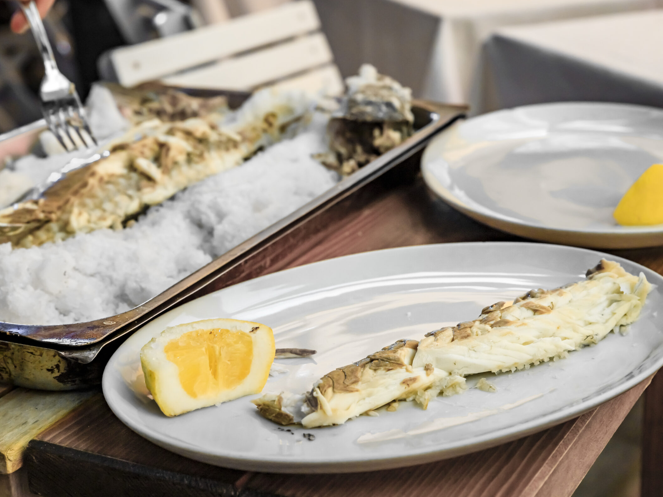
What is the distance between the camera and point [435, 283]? 23.7 inches
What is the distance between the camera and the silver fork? 31.6 inches
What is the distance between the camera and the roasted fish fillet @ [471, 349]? 20.5 inches
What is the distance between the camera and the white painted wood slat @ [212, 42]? 51.2 inches
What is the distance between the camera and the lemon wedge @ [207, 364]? 20.3 inches
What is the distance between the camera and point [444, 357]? 20.4 inches
